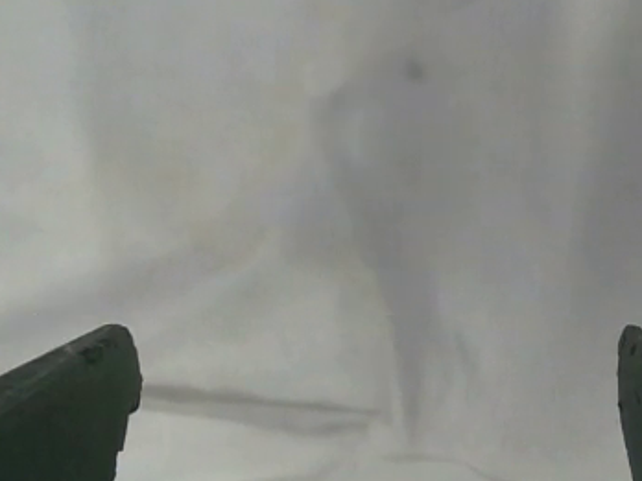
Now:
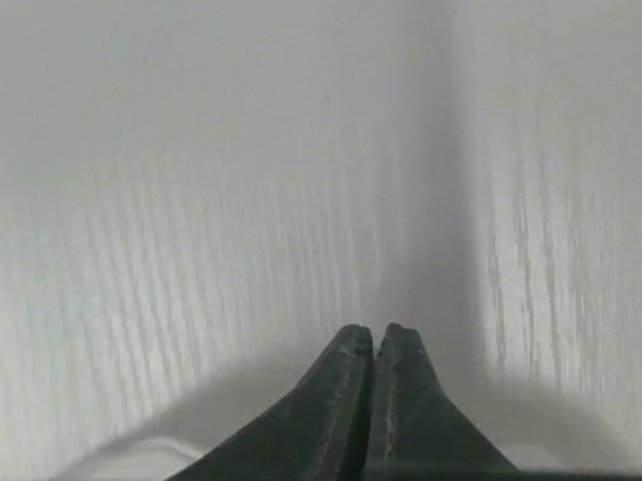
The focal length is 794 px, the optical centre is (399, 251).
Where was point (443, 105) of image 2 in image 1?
out of view
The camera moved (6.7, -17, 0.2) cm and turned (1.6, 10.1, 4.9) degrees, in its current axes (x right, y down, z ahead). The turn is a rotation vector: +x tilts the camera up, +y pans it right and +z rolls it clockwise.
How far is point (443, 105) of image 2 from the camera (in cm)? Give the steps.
Match in image 1: out of view, so can't triangulate
Depth ≈ 15.6 cm
